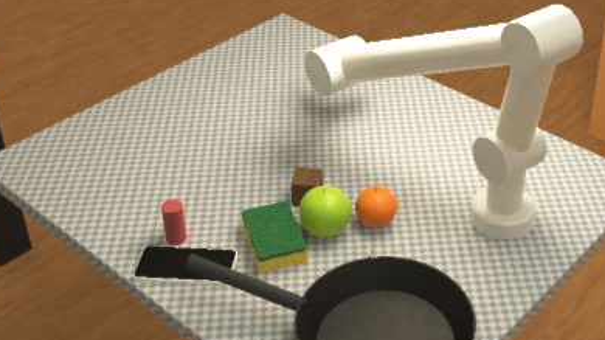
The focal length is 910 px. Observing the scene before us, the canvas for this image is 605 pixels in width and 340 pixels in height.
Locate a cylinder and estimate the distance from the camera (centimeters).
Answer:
(174,222), 139.4 centimeters

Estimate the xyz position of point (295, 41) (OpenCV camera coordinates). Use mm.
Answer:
(-15, -269, 1899)

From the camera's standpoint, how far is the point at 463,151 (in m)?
1.572

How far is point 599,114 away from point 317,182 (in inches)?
63.76

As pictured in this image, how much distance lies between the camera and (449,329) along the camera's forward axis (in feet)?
4.106

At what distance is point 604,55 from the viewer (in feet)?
8.730

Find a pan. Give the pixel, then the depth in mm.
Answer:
(373, 323), 1269 mm

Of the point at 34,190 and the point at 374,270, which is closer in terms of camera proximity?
the point at 374,270

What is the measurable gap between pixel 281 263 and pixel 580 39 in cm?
53.8

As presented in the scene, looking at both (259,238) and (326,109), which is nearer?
(259,238)

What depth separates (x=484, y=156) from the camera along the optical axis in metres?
1.332

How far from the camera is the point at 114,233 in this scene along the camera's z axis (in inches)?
57.10

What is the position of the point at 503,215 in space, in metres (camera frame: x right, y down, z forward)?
(0.308, 0.070, 1.383)

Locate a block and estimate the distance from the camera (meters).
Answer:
(304, 183), 1.452 meters

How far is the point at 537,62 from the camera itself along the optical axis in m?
1.153

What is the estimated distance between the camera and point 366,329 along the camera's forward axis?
126.1cm

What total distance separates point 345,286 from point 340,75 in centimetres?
32.3

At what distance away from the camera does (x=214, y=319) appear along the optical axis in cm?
129.9

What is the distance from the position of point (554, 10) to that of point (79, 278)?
1654mm

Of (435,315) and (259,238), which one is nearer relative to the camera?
(435,315)

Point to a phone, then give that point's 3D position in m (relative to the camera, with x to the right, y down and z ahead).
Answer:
(172,264), at (-0.187, 0.137, 1.377)
